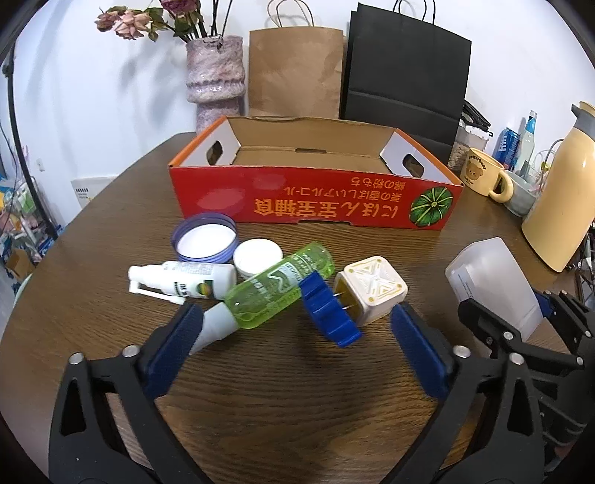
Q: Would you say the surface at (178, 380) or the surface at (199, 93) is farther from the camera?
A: The surface at (199, 93).
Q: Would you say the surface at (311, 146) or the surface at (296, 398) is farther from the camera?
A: The surface at (311, 146).
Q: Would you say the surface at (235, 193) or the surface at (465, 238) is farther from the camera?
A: The surface at (465, 238).
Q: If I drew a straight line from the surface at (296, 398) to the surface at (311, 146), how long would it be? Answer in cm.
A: 39.3 cm.
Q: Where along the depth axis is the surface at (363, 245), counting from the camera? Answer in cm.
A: 22.8 cm.
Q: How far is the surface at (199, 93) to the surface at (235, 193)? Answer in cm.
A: 31.4 cm.
